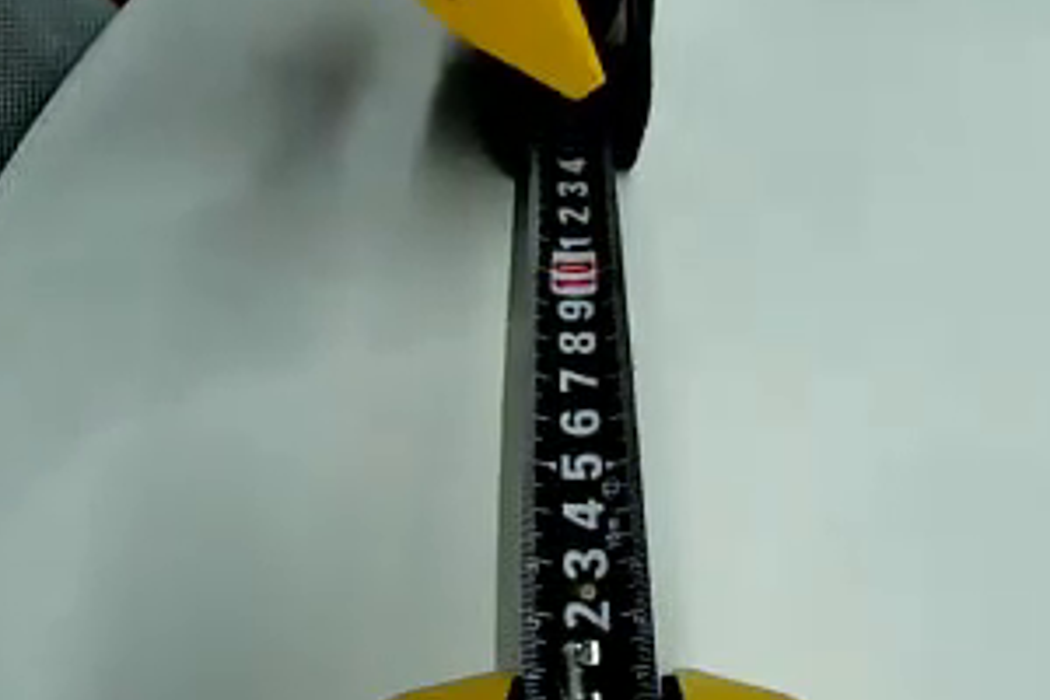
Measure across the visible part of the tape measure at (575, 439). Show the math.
True size: about 2.2 cm
Opposite edges: (520, 444), (636, 435)
Size in pixels = sqrt((636 - 520)^2 + (444 - 435)^2) = 116 px
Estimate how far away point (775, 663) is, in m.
0.135
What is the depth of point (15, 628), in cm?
12.6
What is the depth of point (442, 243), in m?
0.199
